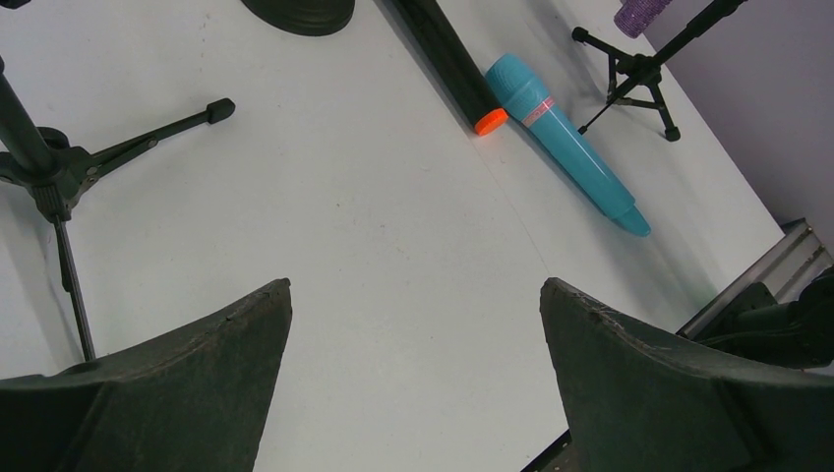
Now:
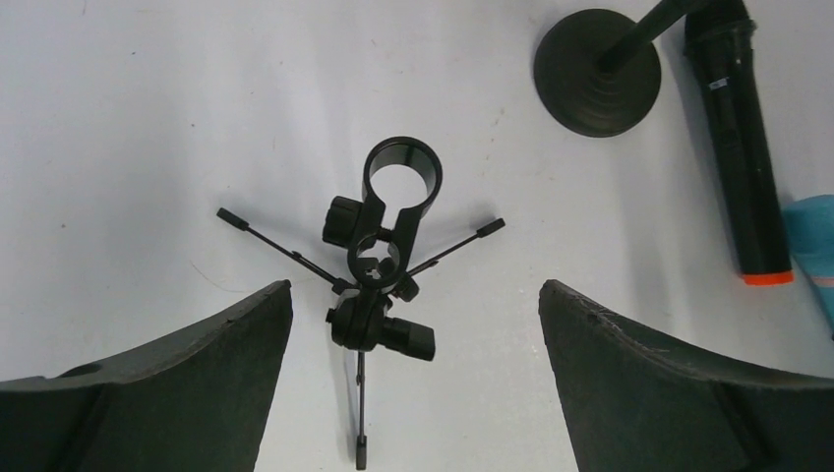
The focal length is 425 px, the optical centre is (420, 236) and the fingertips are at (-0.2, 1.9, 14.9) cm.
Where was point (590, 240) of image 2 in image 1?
[332, 118]
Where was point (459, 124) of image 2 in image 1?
[161, 27]
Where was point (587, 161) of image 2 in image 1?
[309, 55]
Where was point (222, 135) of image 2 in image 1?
out of view
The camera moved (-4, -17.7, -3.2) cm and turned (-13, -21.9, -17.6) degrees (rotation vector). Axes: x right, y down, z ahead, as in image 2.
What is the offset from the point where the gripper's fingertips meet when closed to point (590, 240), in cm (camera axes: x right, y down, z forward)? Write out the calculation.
Match in image 1: (332, 118)
Lens distortion: small
Corrected for the turn = (332, 118) rotated by (13, 21.9, 17.6) degrees = (555, 6)
Disparity in y = 6 − 240 = -234 px
Pixels from centre = 6 − 236 = -230 px
Depth = (focal length × move down − pixels from centre × move ahead) ÷ disparity = (425 × (-17.7) − (-230) × (-3.2)) ÷ (-234) = (-7522.5 − 736) ÷ (-234) = -8258.5 ÷ (-234) = 35.3 cm
Right of the camera = (x − centre x) × depth ÷ focal length = (590 − 420) × 35.3 ÷ 425 = 14.1 cm
Down from the camera = (y − centre y) × depth ÷ focal length = (240 − 236) × 35.3 ÷ 425 = 0.3 cm
Offset = (right, down, depth) − fingertips = (14.1, 0.3, 35.3) − (-0.2, 1.9, 14.9) = (14.3, -1.6, 20.4) cm
Between the fingers? no
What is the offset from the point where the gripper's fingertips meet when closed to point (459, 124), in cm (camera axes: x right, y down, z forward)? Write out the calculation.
Match in image 1: (161, 27)
Lens distortion: small
Corrected for the turn = (161, 27) rotated by (13, 21.9, 17.6) degrees = (413, -123)
Disparity in y = -123 − 124 = -247 px
Pixels from centre = -123 − 236 = -359 px
Depth = (focal length × move down − pixels from centre × move ahead) ÷ disparity = (425 × (-17.7) − (-359) × (-3.2)) ÷ (-247) = (-7522.5 − 1148.8) ÷ (-247) = -8671.3 ÷ (-247) = 35.1 cm
Right of the camera = (x − centre x) × depth ÷ focal length = (459 − 420) × 35.1 ÷ 425 = 3.2 cm
Down from the camera = (y − centre y) × depth ÷ focal length = (124 − 236) × 35.1 ÷ 425 = -9.2 cm
Offset = (right, down, depth) − fingertips = (3.2, -9.2, 35.1) − (-0.2, 1.9, 14.9) = (3.4, -11.1, 20.2) cm
Between the fingers? no
